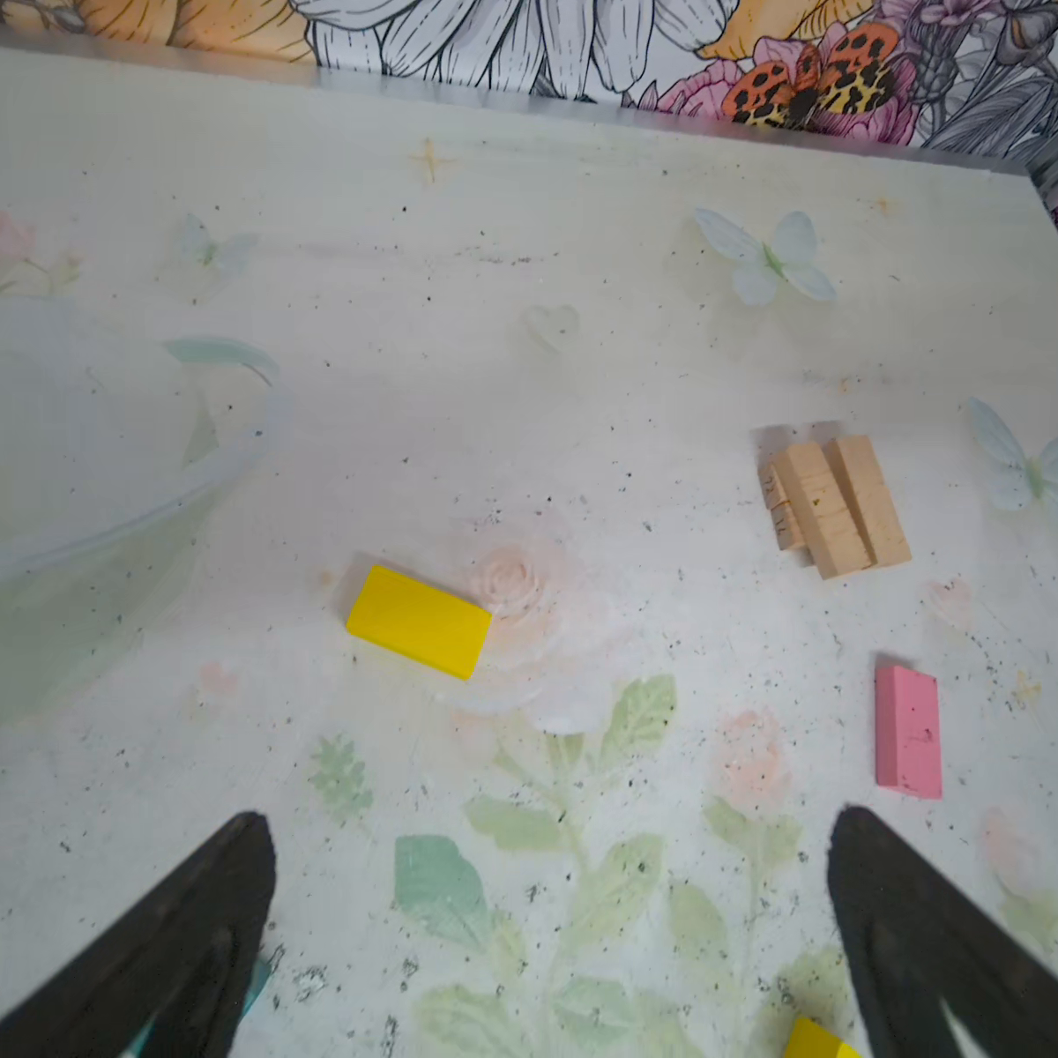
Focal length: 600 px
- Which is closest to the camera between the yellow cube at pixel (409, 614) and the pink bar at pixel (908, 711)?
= yellow cube
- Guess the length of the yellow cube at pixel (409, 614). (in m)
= 0.060
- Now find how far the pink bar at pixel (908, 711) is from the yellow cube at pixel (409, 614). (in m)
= 0.270
